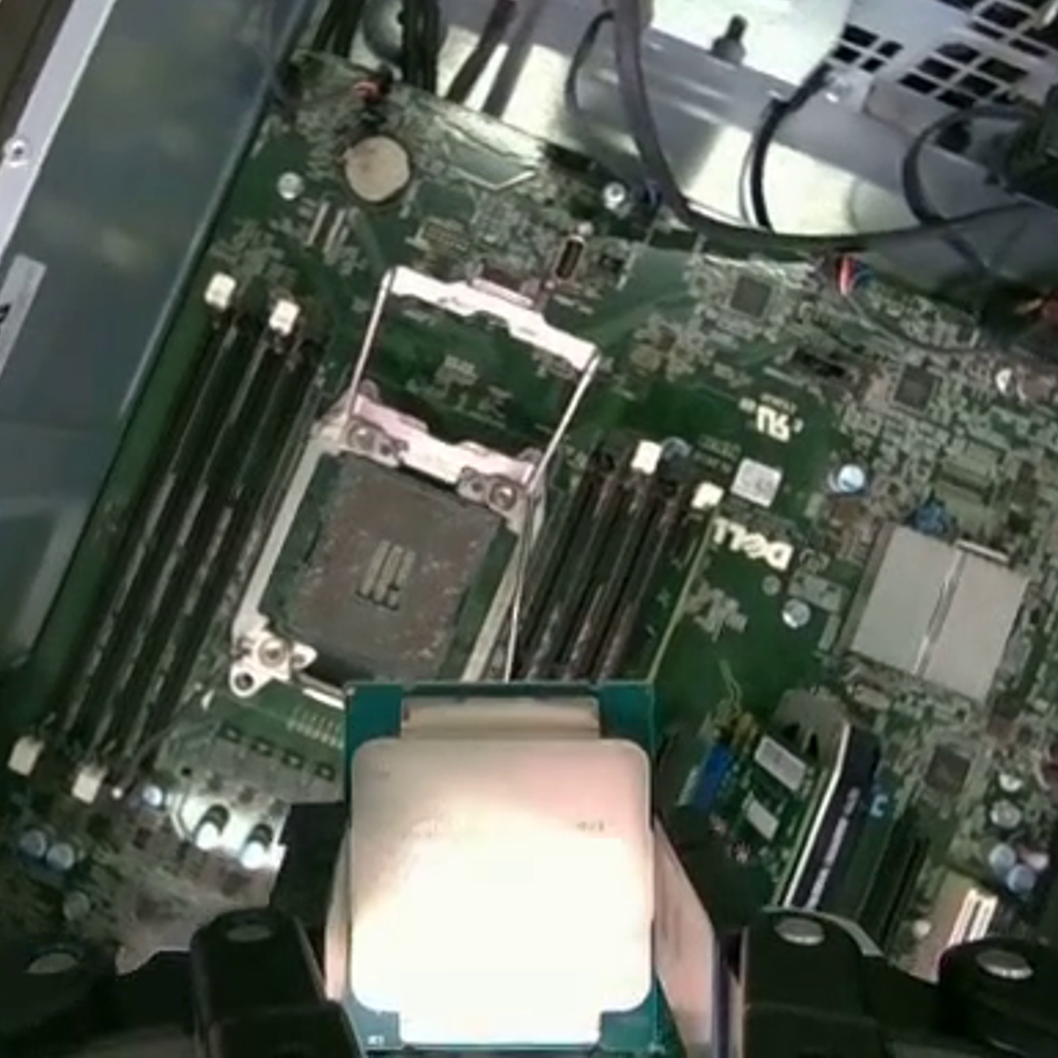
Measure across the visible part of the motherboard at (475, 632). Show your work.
True span ~ 30.7 cm
Edge pixels: (109, 487), (1051, 862)
Span in pixels = sqrt((1051 - 109)**2 + (862 - 487)**2) = 1014 px
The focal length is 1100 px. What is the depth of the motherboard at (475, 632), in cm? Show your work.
Depth = focal length * true span / span in pixels = 1100 * 30.7 / 1014 = 33.3 cm
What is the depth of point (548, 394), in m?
0.338
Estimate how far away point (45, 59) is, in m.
0.190
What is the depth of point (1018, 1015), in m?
0.097
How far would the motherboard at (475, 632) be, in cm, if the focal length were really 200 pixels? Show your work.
Depth = focal length * true span / span in pixels = 200 * 30.7 / 1014 = 6.1 cm
